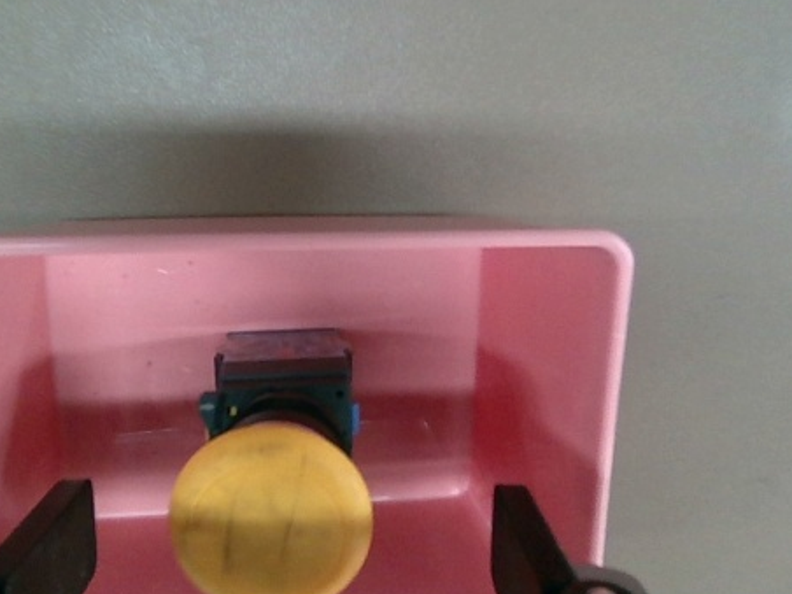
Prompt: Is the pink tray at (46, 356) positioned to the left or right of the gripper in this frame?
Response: Left, I think.

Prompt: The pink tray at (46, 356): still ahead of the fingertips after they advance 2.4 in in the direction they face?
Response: No.

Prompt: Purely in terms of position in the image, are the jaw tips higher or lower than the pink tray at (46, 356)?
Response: The jaw tips are lower in the image.

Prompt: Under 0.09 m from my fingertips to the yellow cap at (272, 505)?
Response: Yes.

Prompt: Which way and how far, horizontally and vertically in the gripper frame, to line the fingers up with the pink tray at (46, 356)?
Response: The gripper should go 2.8 in to the left and 1.1 in up.

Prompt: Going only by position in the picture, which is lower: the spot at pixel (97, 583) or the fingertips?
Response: In the picture, the spot at pixel (97, 583) appears lower than the fingertips.

